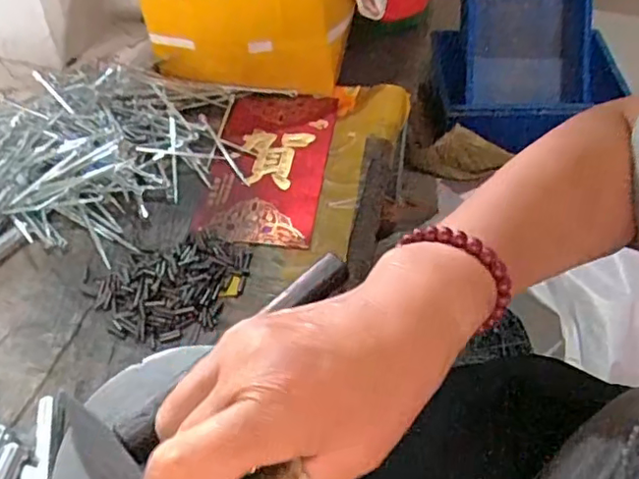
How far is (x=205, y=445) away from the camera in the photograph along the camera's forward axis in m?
0.196

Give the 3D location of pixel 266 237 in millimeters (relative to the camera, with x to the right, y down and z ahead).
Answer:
(-36, -1, 405)

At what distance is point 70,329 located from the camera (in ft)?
1.185

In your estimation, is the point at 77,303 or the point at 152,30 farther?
the point at 152,30

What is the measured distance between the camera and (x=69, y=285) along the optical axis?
0.387 meters

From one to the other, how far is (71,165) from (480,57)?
1.240m

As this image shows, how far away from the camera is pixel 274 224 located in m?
0.411

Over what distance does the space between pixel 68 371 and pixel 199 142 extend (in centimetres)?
20.4

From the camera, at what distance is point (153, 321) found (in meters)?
0.357

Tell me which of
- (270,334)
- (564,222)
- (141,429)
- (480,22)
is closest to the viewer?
(270,334)

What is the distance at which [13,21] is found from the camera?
0.527m

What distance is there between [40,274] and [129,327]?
0.083m

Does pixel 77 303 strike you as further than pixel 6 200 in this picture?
No

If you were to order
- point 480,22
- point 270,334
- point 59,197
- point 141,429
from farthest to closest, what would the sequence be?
1. point 480,22
2. point 59,197
3. point 141,429
4. point 270,334

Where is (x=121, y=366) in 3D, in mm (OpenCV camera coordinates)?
(-115, 74, 341)

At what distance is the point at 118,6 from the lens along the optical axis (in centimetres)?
57.6

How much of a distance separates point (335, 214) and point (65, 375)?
0.200m

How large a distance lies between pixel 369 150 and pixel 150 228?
0.172 m

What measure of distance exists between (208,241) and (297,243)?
6.0 centimetres

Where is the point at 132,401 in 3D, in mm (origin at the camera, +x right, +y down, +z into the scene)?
(-99, 86, 309)

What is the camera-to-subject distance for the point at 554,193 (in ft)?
1.081

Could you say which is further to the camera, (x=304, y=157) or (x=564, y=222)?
(x=304, y=157)

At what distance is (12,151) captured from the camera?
0.439 m
